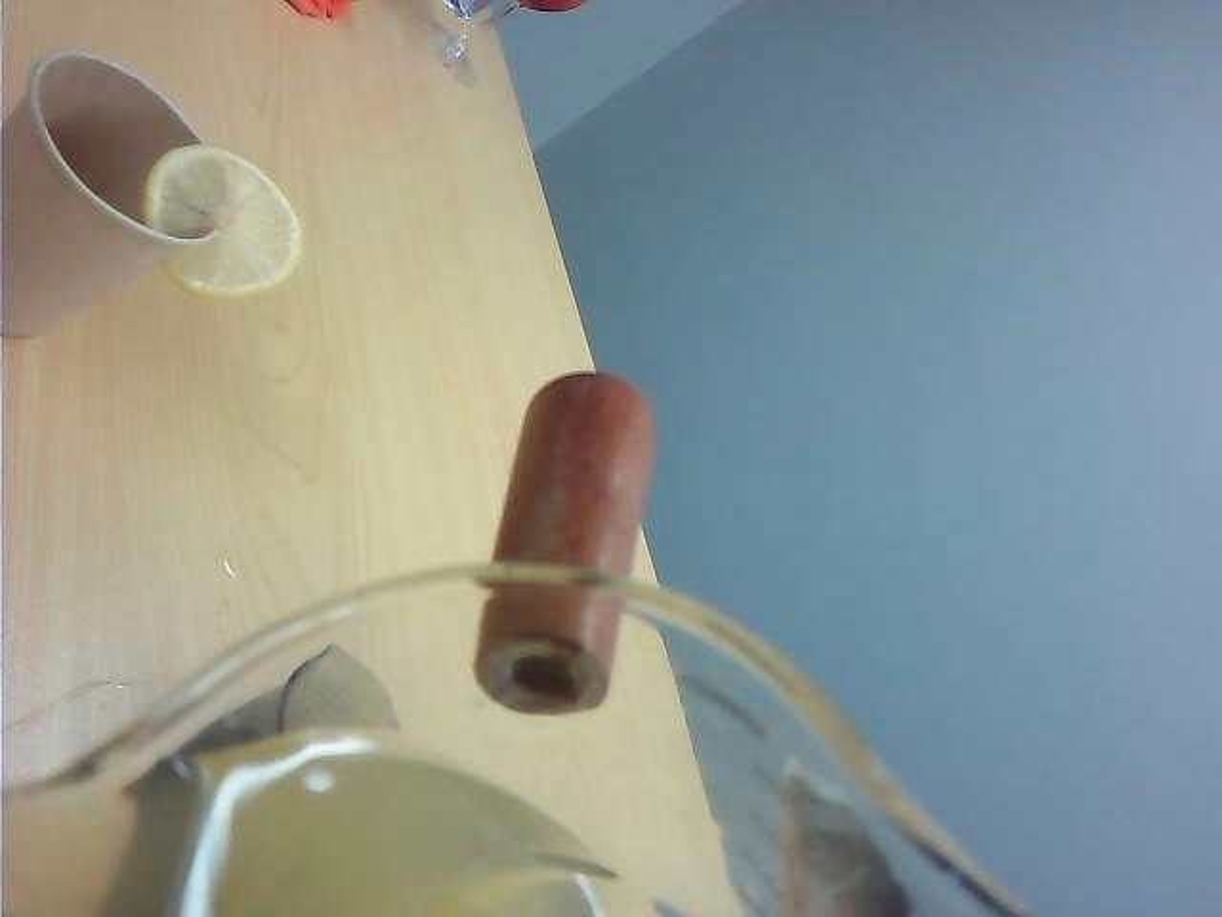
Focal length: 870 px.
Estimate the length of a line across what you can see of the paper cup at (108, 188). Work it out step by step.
Physical span ≈ 8.2 cm
Edge pixels: (108, 62), (108, 291)
Span in pixels = 291 − 62 = 229 px
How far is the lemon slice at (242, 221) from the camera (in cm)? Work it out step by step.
Physical span ≈ 5.7 cm
Edge pixels: (146, 221), (298, 221)
Span in pixels = 298 − 146 = 152 px
Depth = focal length × physical span ÷ span in pixels = 870 × 5.7 ÷ 152 = 32.6 cm
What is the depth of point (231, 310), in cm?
45.3
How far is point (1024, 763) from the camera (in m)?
1.43
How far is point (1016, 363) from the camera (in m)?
1.60
